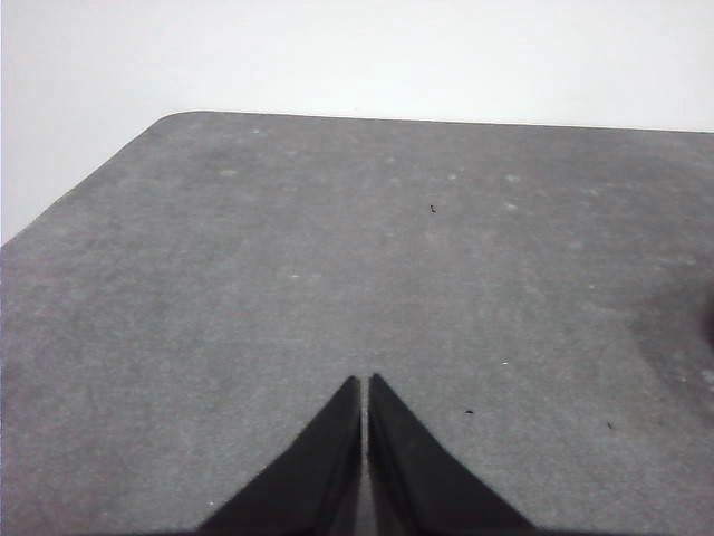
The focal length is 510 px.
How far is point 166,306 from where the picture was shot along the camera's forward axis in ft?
1.12

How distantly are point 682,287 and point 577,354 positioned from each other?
0.13 m

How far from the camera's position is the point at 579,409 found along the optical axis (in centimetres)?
27.8

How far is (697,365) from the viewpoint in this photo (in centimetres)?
31.0

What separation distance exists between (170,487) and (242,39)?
23.05 inches

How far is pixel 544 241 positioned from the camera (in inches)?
17.16

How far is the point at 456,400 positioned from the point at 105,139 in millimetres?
662

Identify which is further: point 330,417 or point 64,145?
point 64,145

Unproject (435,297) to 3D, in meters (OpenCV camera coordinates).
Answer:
(0.050, 0.021, 0.362)

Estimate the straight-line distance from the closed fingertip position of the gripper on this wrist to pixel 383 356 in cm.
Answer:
18.7

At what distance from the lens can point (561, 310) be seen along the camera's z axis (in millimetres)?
353

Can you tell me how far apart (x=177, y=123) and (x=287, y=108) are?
14.6 centimetres

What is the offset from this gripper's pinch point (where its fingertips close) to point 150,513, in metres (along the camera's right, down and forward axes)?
(-0.094, 0.076, 0.098)

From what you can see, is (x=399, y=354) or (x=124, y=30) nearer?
(x=399, y=354)

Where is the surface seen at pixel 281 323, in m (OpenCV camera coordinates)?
(-0.055, 0.036, 0.332)

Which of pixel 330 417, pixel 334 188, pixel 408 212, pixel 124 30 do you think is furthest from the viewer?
pixel 124 30

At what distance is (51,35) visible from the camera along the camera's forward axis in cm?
65.2

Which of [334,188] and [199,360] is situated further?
[334,188]

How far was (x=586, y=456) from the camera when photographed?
25.3cm

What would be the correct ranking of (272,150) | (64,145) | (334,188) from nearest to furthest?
(334,188)
(272,150)
(64,145)

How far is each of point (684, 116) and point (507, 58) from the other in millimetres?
268

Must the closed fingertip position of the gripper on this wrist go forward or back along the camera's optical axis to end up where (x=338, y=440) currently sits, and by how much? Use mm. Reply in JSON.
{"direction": "back", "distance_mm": 33}

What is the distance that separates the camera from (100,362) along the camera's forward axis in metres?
0.30

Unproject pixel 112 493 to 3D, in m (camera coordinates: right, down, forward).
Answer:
(-0.113, 0.101, 0.228)

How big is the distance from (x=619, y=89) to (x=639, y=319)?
1.525ft

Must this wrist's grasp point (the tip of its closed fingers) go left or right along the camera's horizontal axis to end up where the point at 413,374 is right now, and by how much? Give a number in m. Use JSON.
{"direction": "right", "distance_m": 0.027}

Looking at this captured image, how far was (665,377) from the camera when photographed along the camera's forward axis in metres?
0.30
